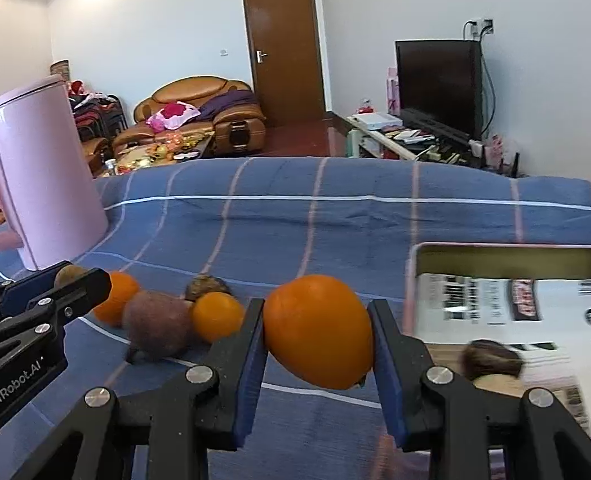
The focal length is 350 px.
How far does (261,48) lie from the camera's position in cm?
373.6

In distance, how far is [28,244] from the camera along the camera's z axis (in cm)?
33.0

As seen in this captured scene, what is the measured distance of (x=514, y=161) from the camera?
1.08m

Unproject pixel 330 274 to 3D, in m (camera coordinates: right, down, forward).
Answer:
(0.028, 0.028, 0.279)

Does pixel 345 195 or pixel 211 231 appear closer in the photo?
pixel 345 195

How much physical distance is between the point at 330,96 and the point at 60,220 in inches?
166.55

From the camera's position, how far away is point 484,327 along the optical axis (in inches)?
8.00

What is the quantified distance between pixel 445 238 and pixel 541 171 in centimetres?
123.5

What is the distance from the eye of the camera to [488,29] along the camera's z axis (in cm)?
116.3

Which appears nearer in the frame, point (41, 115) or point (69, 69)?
point (41, 115)

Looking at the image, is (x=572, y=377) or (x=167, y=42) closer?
(x=572, y=377)

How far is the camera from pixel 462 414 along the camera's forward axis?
0.209 ft

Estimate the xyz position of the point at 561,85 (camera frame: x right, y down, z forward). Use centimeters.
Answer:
(95.4, -54.5, 87.6)

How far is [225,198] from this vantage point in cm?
34.7

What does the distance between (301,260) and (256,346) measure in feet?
0.65

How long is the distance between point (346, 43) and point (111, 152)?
105.21 inches

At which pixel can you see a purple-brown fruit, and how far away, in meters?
(157, 323), 0.197 meters

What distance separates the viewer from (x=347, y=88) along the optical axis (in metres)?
3.35
